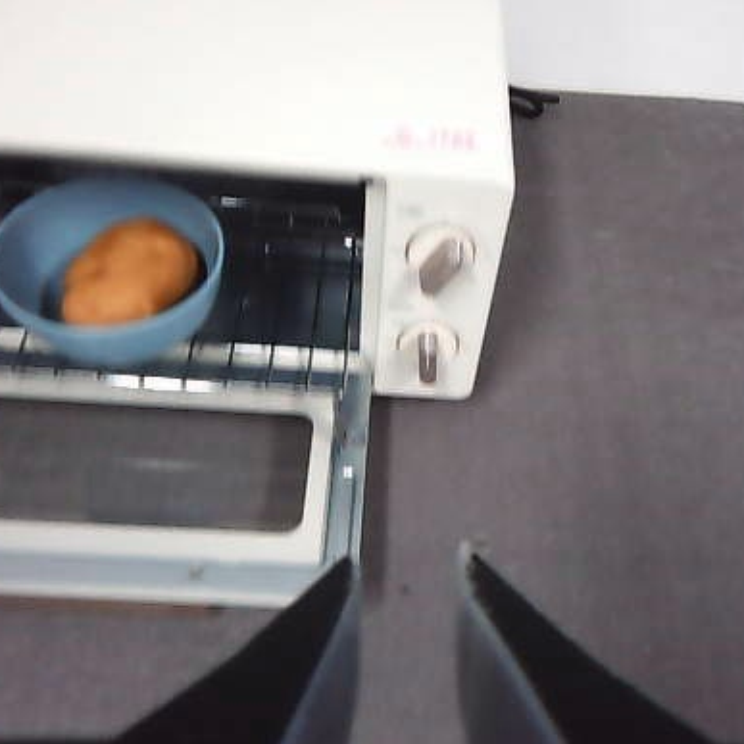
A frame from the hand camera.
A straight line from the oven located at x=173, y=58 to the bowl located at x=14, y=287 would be 15.2 centimetres long.
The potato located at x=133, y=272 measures 7.4 centimetres across.
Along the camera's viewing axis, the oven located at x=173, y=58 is 45.2 centimetres out.
